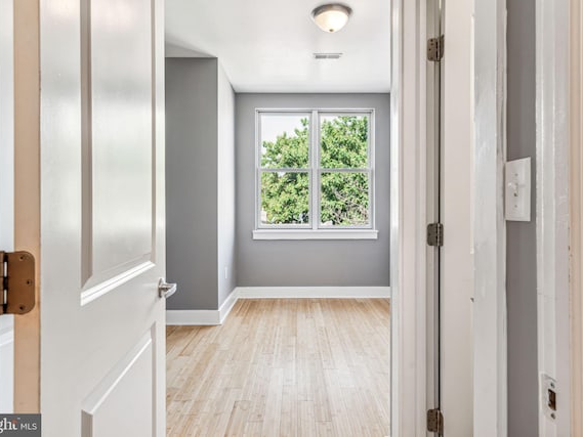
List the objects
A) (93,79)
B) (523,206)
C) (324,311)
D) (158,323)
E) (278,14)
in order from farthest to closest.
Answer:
(324,311)
(278,14)
(158,323)
(93,79)
(523,206)

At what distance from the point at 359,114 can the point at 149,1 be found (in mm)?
4195

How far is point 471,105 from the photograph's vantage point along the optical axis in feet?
5.06

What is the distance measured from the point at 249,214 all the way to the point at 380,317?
2.04 meters

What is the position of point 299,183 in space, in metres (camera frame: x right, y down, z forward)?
(0.11, -0.45, 5.10)

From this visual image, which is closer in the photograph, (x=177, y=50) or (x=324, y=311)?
(x=177, y=50)

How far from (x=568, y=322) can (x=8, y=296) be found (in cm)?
77

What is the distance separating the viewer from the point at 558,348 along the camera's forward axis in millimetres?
538

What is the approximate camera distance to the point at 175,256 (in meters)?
3.97

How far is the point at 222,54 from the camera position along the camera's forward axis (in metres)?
3.80

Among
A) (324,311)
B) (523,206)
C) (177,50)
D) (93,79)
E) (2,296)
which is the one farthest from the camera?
(324,311)

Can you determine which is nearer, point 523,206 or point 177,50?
point 523,206

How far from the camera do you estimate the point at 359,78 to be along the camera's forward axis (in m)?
4.46

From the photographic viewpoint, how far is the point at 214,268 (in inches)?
155

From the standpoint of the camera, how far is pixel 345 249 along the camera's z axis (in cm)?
505

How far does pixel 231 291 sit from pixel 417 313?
133 inches

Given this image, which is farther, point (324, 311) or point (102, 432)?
point (324, 311)

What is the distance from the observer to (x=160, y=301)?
1248 millimetres

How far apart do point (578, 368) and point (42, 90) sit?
849mm

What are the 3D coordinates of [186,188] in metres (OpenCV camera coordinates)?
(-1.03, -0.29, 3.95)

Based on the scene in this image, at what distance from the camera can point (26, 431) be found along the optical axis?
1.94 feet

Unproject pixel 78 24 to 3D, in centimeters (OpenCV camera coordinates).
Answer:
(-39, -35, 73)

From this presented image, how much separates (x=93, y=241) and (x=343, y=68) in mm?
3840
